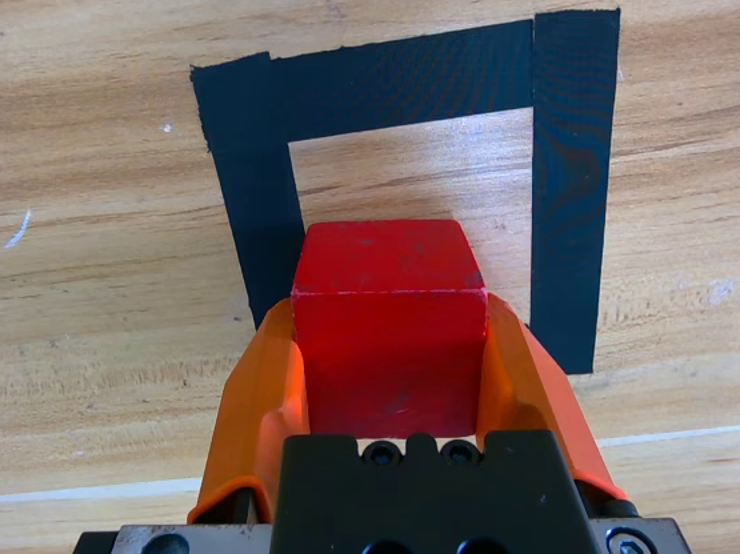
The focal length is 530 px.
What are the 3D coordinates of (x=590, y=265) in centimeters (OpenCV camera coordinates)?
(6.2, -0.3, 15.0)

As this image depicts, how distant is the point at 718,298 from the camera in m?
0.15

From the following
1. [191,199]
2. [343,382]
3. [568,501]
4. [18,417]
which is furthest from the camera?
[18,417]

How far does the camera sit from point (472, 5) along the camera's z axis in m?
0.12

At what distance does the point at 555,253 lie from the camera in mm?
148

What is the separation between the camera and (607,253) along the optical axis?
0.15 m

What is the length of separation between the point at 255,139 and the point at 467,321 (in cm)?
7.1

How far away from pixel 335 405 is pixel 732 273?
0.12m

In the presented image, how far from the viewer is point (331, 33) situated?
0.12 metres

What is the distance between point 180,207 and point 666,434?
0.558 ft

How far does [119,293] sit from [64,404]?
48 mm

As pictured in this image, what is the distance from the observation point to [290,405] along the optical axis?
99 millimetres

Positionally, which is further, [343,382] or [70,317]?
[70,317]

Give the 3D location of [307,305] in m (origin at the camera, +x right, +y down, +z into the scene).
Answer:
(-0.013, 0.006, 0.108)

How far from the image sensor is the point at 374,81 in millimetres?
129

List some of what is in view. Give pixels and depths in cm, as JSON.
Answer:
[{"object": "black tape rectangle", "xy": [575, 175], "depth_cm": 13.9}, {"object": "red cube", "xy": [388, 326], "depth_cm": 10.9}]

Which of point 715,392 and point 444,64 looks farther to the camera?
point 715,392

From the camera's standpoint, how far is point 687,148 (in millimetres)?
137
